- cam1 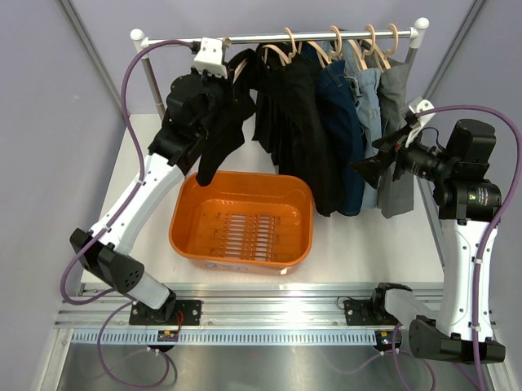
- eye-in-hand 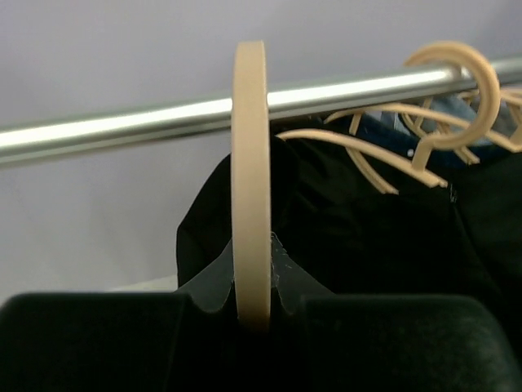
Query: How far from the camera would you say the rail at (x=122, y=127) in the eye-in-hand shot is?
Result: ~14.6cm
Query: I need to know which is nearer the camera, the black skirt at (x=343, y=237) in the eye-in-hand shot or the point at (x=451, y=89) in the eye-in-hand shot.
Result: The point at (x=451, y=89) in the eye-in-hand shot
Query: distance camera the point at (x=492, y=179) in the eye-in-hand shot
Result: ~18.9cm
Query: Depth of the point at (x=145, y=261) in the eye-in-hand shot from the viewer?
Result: ~63.0cm
